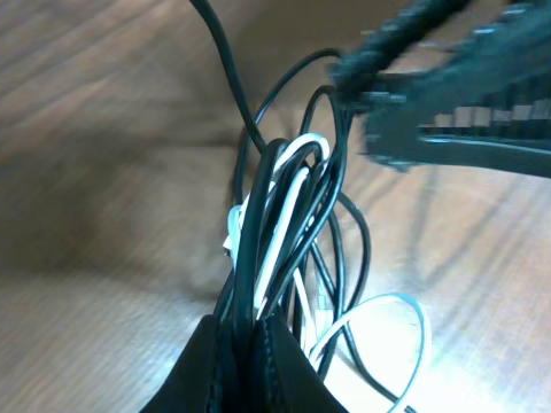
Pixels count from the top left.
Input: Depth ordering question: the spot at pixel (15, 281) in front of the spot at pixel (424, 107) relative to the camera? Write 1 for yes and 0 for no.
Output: 0
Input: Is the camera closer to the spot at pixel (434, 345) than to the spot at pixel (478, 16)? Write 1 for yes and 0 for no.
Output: 1
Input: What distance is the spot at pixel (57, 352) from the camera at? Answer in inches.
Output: Approximately 7.2 in.
